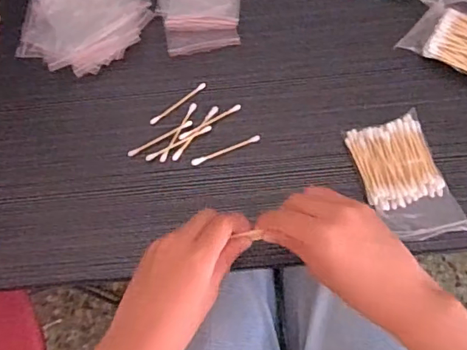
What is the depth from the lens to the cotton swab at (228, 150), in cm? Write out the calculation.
Edge pixels: (191, 164), (260, 137)
Real size across the line of sight ≈ 7.3 cm
Size in pixels = √((260 − 191)² + (164 − 137)²) = 74 px
Focal length ≈ 480 px
Distance = focal length × real size ÷ size in pixels = 480 × 7.3 ÷ 74 = 47.4 cm
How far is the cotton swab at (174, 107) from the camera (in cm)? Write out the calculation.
Edge pixels: (150, 124), (206, 83)
Real size across the line of sight ≈ 7.2 cm
Size in pixels = √((206 − 150)² + (124 − 83)²) = 69 px
Distance = focal length × real size ÷ size in pixels = 480 × 7.2 ÷ 69 = 50.1 cm
